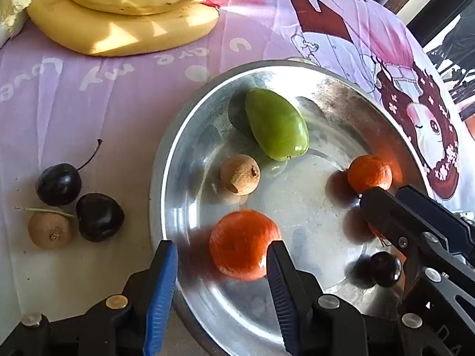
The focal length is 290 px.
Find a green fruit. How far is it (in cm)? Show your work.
Position in the image: (279, 127)
Endpoints: (251, 130), (300, 114)
Apparent span = √((300 − 251)² + (130 − 114)²) = 52 px
Physical span ≈ 3.6 cm
Distance = focal length × physical span / apparent span = 290 × 3.6 / 52 = 20.1 cm
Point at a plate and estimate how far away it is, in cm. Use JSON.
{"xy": [305, 194], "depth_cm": 20.8}
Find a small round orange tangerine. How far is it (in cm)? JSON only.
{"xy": [367, 171], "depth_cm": 19.8}
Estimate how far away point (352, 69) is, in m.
0.277
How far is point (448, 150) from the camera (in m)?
0.282
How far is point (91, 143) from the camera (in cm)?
17.5
